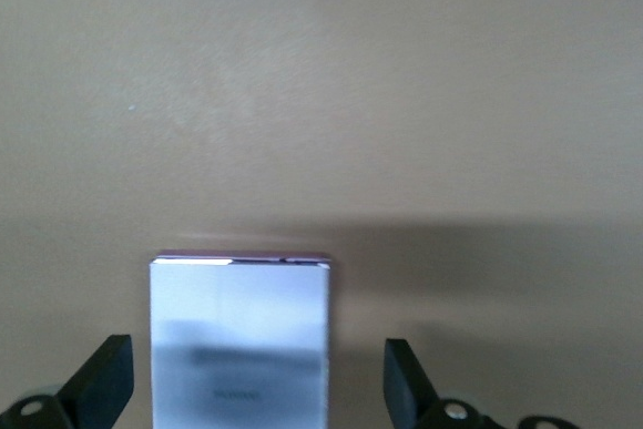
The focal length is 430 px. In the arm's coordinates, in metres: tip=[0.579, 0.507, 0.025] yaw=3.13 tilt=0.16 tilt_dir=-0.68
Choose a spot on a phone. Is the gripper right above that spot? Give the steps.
Phone: at (240, 351)
Going straight down, the gripper lands at: (270, 333)
Error right in the image ≈ -0.013 m
Error up in the image ≈ -0.008 m
Image right, in the arm's axes = (cos(yaw), sin(yaw)) = (cos(3.13), sin(3.13)) = (-1.000, 0.012)
Image up, in the arm's axes = (-sin(yaw), cos(yaw)) = (-0.012, -1.000)
Move = error right × image right + error up × image up = -0.013 × (-1.000, 0.012) + (-0.008) × (-0.012, -1.000) = (0.013, 0.008) m
New position = tip + move = (0.579, 0.507) + (0.013, 0.008) = (0.592, 0.515) m
Length of the move = √(0.013² + 0.008²) = 0.015 m
Lined up (within 0.02 m)? 0.015 < 0.02, so yes
